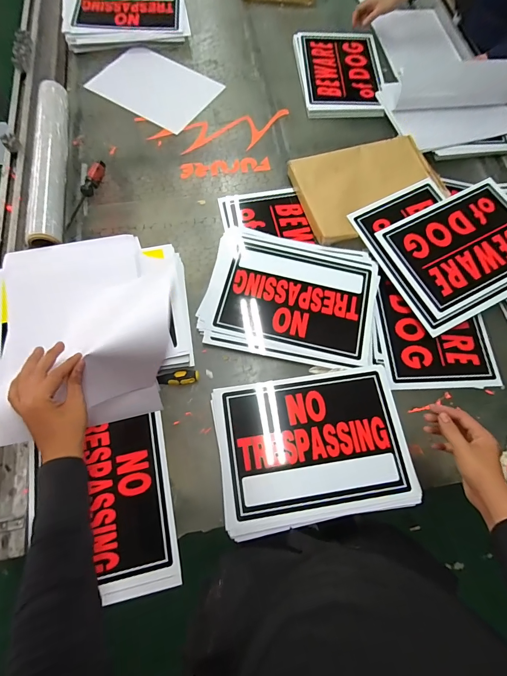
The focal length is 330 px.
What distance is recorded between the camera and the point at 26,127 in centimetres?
88.8

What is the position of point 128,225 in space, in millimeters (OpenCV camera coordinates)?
(-316, -286, 833)

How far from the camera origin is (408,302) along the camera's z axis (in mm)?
751

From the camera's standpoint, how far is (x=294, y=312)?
2.417 feet

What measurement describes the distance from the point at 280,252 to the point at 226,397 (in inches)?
14.99

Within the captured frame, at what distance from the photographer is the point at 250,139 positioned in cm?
96.0

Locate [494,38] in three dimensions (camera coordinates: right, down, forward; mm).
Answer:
(832, -1034, 1134)

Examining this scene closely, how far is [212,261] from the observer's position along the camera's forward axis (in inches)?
31.18

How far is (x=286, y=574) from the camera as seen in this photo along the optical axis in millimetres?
484

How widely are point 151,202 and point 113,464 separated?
0.642 m

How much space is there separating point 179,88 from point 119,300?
0.790 metres

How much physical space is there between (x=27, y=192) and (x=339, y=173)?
2.558 feet

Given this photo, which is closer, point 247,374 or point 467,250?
point 247,374

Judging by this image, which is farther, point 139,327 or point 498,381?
point 498,381

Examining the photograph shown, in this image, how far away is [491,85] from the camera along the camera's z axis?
3.493 ft

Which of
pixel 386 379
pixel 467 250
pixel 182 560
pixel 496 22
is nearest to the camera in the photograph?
pixel 182 560

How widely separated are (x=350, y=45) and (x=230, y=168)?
26.00 inches

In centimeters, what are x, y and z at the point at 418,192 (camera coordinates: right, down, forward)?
(42.4, -37.3, 84.4)

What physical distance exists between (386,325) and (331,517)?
1.378 feet

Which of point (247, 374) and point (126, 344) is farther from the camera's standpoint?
point (247, 374)

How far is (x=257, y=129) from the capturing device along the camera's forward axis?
0.973 m

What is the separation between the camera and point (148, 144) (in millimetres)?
936

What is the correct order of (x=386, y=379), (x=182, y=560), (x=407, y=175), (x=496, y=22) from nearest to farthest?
(x=182, y=560)
(x=386, y=379)
(x=407, y=175)
(x=496, y=22)
